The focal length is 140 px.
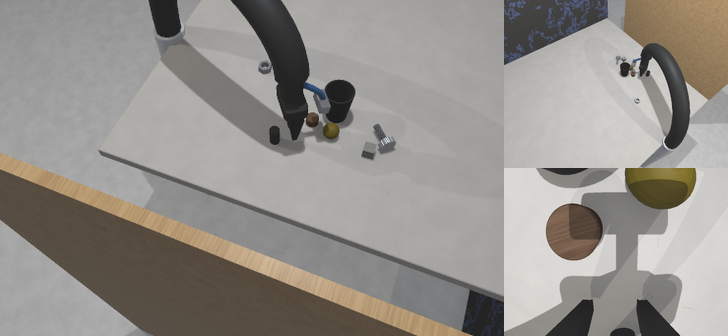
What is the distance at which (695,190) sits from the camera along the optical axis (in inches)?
3.32

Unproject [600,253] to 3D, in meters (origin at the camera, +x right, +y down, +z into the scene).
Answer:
(-0.011, 0.001, 0.095)

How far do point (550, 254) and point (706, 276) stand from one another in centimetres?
13.2

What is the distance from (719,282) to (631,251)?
9.7 centimetres

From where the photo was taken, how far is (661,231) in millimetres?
92

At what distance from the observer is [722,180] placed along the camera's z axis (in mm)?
81

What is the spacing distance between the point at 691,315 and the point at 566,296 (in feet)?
0.396

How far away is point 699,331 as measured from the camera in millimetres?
123

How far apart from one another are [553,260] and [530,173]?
0.071 meters

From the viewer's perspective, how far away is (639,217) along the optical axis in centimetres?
9.0

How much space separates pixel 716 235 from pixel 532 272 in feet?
0.521

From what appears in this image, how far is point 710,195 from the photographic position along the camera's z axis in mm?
85

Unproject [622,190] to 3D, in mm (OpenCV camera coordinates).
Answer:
(4, -41, 85)

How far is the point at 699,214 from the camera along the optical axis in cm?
8.9

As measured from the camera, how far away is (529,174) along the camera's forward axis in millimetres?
79

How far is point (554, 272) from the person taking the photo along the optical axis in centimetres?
9.9

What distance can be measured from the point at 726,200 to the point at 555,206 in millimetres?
140

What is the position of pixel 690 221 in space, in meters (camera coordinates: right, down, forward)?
(0.056, -0.023, 0.091)
